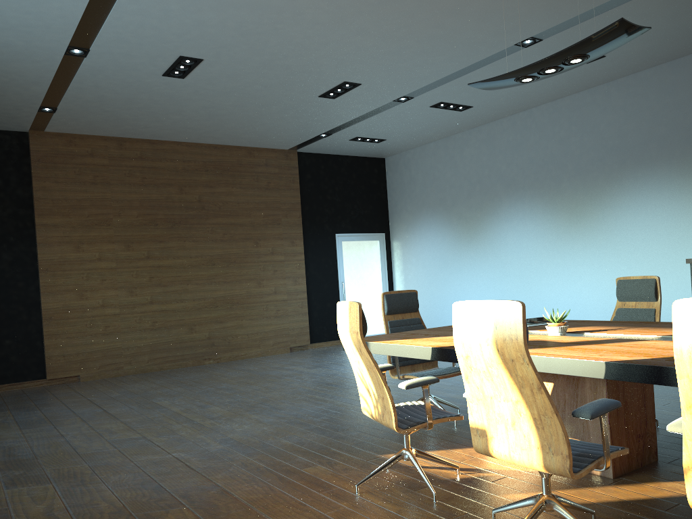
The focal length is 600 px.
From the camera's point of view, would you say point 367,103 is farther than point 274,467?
Yes

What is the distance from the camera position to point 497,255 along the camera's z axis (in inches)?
395

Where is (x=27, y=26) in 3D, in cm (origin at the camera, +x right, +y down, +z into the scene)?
(-287, -234, 539)

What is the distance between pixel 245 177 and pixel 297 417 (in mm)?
5978

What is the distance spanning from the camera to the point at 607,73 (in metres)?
7.81

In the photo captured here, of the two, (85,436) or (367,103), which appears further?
(367,103)

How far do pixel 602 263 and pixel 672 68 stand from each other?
262 cm

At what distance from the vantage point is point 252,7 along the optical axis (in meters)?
5.30

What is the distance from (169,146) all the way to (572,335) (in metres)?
7.78

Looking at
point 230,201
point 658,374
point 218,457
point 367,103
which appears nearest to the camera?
point 658,374

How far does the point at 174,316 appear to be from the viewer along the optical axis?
383 inches

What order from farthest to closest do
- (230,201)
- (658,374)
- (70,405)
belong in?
(230,201)
(70,405)
(658,374)

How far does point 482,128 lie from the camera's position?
399 inches

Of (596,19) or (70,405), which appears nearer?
(596,19)

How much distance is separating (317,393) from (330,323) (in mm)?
4836

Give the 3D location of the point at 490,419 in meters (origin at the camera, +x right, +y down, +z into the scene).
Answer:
(0.65, 0.60, 2.71)

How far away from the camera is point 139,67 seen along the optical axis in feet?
21.5

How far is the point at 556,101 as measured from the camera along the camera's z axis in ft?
29.2

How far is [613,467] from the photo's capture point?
11.3 ft

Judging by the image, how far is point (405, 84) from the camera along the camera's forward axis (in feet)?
25.3

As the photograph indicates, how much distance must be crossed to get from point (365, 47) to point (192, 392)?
4.47 m

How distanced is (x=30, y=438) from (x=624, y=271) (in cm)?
738

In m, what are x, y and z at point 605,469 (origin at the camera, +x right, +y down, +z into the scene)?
(1.07, 0.75, 2.46)
